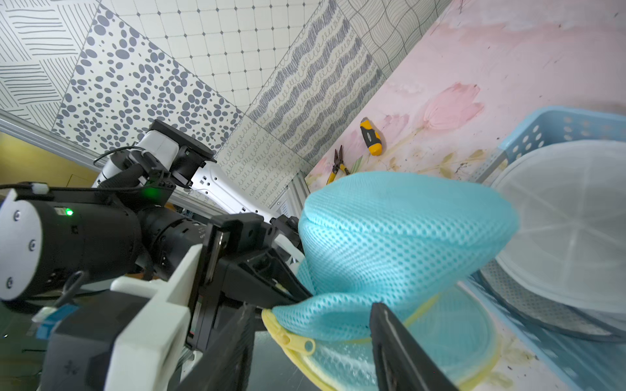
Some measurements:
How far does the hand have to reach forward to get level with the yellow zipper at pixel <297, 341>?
Approximately 1.9 cm.
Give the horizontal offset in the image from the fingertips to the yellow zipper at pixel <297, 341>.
Left: 0.8 cm.
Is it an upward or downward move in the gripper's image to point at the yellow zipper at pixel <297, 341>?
Down.
